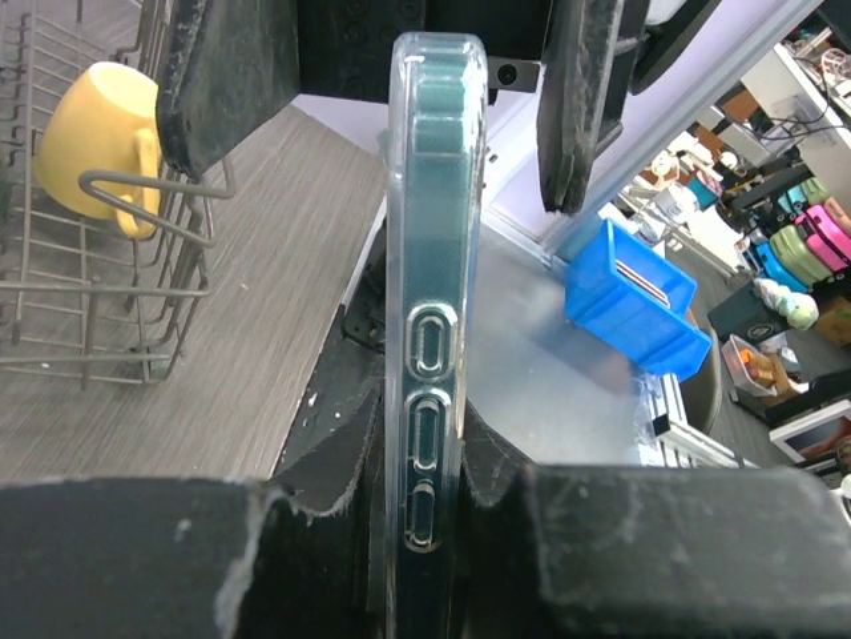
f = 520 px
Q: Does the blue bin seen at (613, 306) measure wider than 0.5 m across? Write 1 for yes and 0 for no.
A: 0
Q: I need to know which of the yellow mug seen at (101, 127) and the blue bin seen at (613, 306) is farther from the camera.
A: The blue bin
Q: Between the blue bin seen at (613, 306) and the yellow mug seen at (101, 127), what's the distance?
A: ~67.0 cm
